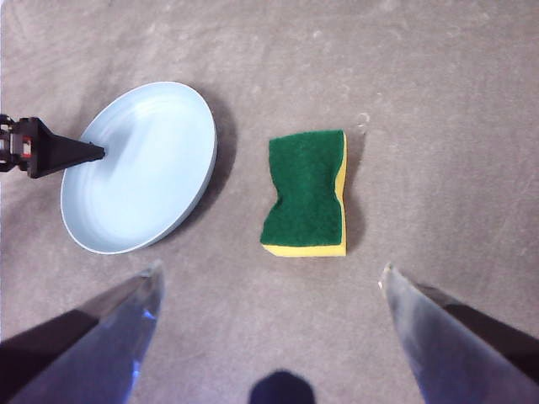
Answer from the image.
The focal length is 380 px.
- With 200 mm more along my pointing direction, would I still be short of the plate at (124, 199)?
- Yes.
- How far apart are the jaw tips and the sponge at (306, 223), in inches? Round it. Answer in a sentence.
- The separation between the fingertips and the sponge at (306, 223) measures 6 in.
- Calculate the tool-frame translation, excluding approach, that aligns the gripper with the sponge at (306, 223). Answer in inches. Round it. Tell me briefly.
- You'd move 1 in to the right and 2 in down.
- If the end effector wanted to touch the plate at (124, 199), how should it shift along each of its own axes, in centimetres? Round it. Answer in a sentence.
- You'd move 17 cm to the left, 8 cm down and 28 cm forward.
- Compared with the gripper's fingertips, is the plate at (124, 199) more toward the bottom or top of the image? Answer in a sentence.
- The plate at (124, 199) is closer to the top edge than the gripper's fingertips.
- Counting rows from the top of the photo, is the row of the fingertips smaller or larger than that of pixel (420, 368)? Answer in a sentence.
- The row number is smaller for the fingertips.
